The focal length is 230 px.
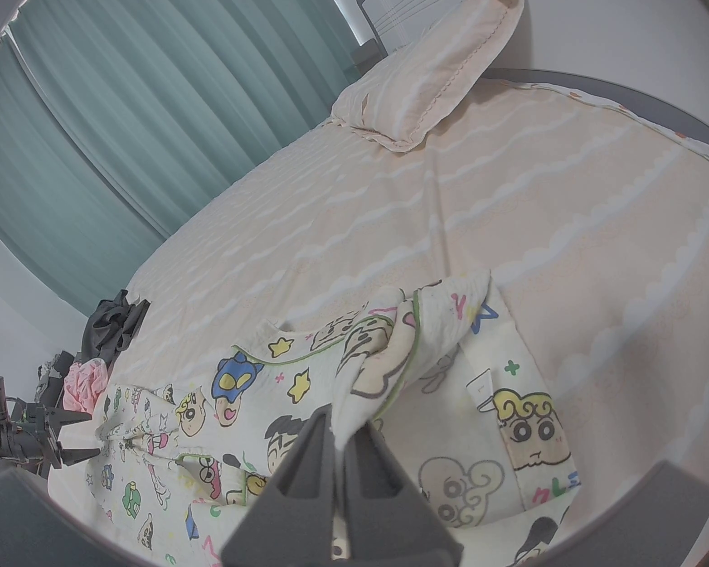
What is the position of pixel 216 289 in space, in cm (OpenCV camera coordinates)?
(-21.9, 1.0, 33.5)

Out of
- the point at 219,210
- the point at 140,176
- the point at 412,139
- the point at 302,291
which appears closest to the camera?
the point at 302,291

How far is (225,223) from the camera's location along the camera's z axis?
57.3 centimetres

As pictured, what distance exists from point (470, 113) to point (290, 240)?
0.38m

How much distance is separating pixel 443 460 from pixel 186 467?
0.674 ft

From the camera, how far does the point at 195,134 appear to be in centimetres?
105.0

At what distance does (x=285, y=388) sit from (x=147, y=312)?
608 millimetres

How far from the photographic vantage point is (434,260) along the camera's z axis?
0.18 m

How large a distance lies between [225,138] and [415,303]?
5.073 ft

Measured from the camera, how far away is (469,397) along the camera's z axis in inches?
4.44

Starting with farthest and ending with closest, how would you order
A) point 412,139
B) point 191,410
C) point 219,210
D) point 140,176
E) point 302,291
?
point 140,176
point 219,210
point 412,139
point 302,291
point 191,410

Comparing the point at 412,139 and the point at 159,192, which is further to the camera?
the point at 159,192

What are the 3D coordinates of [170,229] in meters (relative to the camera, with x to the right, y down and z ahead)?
(-1.297, -0.394, 1.352)

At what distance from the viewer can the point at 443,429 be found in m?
0.11

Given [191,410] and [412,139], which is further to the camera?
[412,139]

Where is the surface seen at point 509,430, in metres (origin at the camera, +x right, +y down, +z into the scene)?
(0.079, 0.072, 0.094)

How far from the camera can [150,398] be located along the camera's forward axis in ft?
0.69

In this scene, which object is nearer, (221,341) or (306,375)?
(306,375)

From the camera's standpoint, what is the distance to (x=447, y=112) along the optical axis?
32.8 cm

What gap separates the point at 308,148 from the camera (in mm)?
671

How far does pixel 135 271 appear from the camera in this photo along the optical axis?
4.739 ft

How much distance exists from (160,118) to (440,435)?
1.75 m

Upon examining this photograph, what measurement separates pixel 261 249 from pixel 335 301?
196 millimetres
